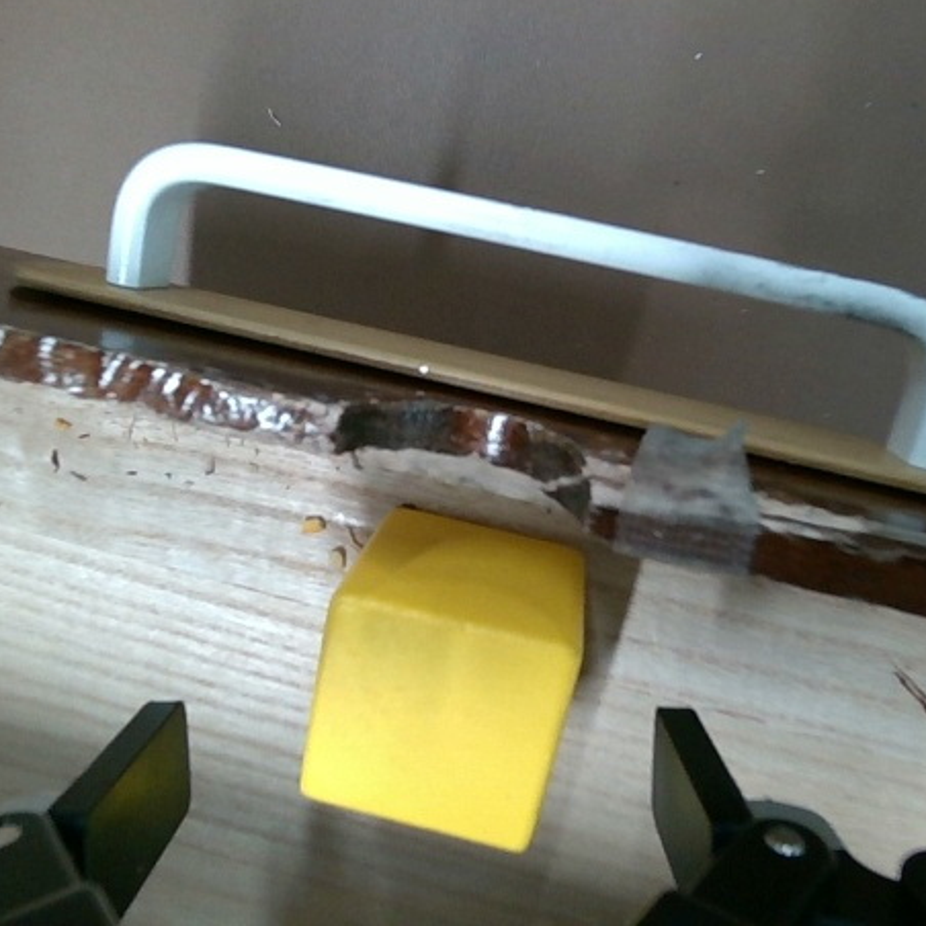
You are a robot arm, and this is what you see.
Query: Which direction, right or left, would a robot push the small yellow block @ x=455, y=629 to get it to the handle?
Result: left
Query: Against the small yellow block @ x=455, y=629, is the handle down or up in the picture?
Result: up
